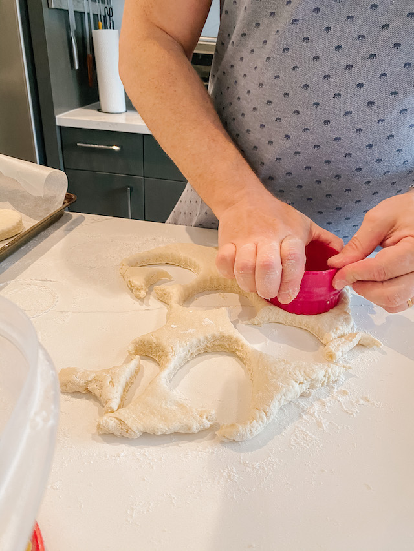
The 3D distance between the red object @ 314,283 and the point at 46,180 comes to 41.3 centimeters.
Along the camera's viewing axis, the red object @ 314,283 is 57.8 centimeters out.
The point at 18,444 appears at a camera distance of 30.9 centimeters.
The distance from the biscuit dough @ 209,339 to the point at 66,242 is 25.9 centimeters.
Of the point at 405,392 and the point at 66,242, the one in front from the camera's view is the point at 405,392.
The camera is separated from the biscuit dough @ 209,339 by 56.4 centimeters.
